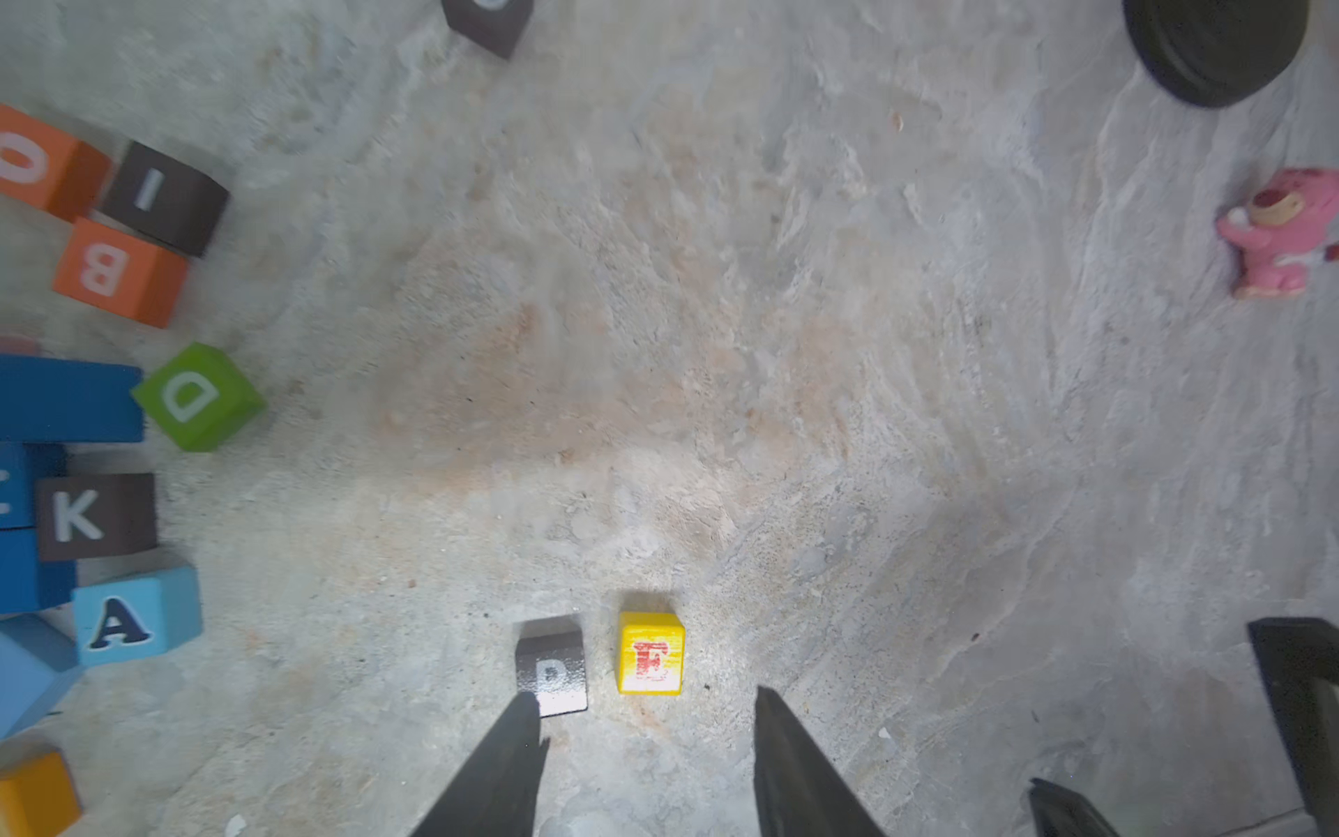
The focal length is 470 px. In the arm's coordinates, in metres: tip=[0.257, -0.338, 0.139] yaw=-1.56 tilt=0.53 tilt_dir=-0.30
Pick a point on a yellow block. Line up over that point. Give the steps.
Yellow block: pixel (648, 632)
Spot straight below the gripper: (604, 564)
Error right in the image ≈ 0.018 m
Error up in the image ≈ -0.025 m
Image right, in the arm's axes = (cos(yaw), sin(yaw)) = (cos(-1.56), sin(-1.56)) = (0.011, -1.000)
Image up, in the arm's axes = (-sin(yaw), cos(yaw)) = (1.000, 0.011)
Move = error right × image right + error up × image up = 0.018 × (0.011, -1.000) + (-0.025) × (1.000, 0.011) = (-0.025, -0.018) m
Goal = tip + move = (0.257, -0.338) + (-0.025, -0.018) = (0.232, -0.356) m
Length of the move = √((-0.025)² + (-0.018)²) = 0.031 m
Lined up to begin with (within 0.02 m)? 0.031 ≥ 0.02, so no
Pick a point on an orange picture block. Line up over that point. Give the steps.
Orange picture block: pixel (114, 271)
Spot straight below the gripper: (604, 564)
Error right in the image ≈ -0.188 m
Error up in the image ≈ 0.116 m
Image right, in the arm's axes = (cos(yaw), sin(yaw)) = (cos(-1.56), sin(-1.56)) = (0.011, -1.000)
Image up, in the arm's axes = (-sin(yaw), cos(yaw)) = (1.000, 0.011)
Move = error right × image right + error up × image up = -0.188 × (0.011, -1.000) + 0.116 × (1.000, 0.011) = (0.114, 0.189) m
Goal = tip + move = (0.257, -0.338) + (0.114, 0.189) = (0.371, -0.149) m
Length of the move = √(0.114² + 0.189²) = 0.221 m
Lined up to begin with (within 0.02 m)? 0.221 ≥ 0.02, so no
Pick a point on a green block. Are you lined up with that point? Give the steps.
Green block: pixel (197, 396)
Spot straight below the gripper: (604, 564)
Error right in the image ≈ -0.159 m
Error up in the image ≈ 0.072 m
Image right, in the arm's axes = (cos(yaw), sin(yaw)) = (cos(-1.56), sin(-1.56)) = (0.011, -1.000)
Image up, in the arm's axes = (-sin(yaw), cos(yaw)) = (1.000, 0.011)
Move = error right × image right + error up × image up = -0.159 × (0.011, -1.000) + 0.072 × (1.000, 0.011) = (0.070, 0.160) m
Goal = tip + move = (0.257, -0.338) + (0.070, 0.160) = (0.327, -0.178) m
Length of the move = √(0.070² + 0.160²) = 0.175 m
Lined up (within 0.02 m)? 0.175 ≥ 0.02, so no
